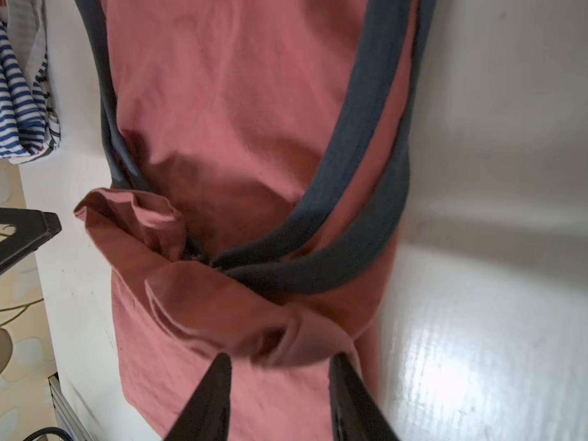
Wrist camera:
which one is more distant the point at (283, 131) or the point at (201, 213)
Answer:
point at (201, 213)
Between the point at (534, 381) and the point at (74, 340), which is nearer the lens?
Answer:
point at (534, 381)
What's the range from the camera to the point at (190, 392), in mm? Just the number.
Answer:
79
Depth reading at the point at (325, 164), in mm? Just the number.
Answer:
116
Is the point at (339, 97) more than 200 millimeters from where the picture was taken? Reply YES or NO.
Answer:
NO
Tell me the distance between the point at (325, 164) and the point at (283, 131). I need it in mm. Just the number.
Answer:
26
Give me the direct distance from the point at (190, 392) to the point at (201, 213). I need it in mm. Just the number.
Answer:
114
